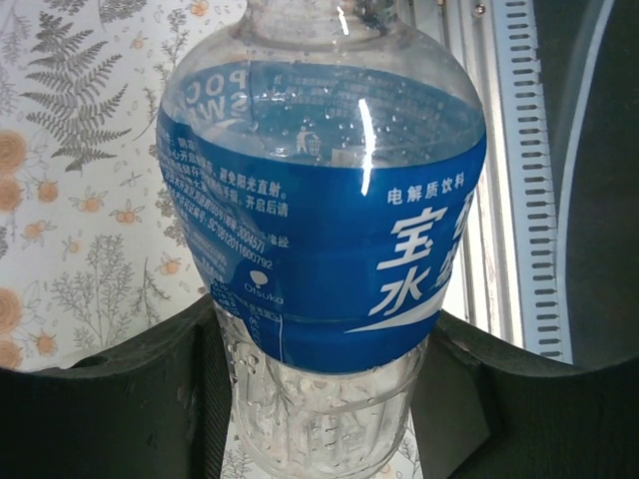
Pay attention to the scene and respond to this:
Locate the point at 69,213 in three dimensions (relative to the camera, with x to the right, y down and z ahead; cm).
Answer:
(-22.6, -2.5, 35.6)

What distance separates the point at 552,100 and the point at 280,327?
1.267 ft

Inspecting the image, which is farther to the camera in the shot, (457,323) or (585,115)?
(585,115)

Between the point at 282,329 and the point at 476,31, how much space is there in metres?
0.387

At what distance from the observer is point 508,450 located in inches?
2.40

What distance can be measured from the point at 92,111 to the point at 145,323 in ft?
0.668

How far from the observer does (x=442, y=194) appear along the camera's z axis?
62mm

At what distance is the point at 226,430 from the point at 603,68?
432mm

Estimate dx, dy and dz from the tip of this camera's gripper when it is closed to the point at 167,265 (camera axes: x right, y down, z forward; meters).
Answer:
(-0.135, 0.004, 0.202)

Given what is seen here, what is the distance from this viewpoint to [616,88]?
353 mm

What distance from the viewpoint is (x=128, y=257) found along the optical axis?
35.2 centimetres

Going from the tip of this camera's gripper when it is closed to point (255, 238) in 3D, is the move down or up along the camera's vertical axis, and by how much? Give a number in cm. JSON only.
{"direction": "up", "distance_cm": 1.9}

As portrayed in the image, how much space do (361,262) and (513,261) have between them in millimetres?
329

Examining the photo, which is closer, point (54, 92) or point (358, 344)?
point (358, 344)

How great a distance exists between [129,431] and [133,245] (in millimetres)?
319

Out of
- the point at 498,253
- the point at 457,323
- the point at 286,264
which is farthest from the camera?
the point at 498,253

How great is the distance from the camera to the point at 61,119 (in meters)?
0.362

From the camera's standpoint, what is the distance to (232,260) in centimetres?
7.0

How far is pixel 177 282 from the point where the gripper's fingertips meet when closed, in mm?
238

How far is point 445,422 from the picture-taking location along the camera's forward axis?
0.085m

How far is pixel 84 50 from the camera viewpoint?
365mm

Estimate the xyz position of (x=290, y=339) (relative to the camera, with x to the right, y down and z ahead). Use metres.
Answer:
(-0.005, 0.019, 0.074)

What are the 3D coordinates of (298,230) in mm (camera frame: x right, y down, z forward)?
(-3, -2, 61)

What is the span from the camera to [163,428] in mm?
77

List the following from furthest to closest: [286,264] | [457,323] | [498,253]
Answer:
1. [498,253]
2. [457,323]
3. [286,264]

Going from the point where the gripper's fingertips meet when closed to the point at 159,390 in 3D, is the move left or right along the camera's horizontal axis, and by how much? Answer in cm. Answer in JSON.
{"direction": "left", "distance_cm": 3.2}

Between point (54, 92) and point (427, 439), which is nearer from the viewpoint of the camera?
point (427, 439)
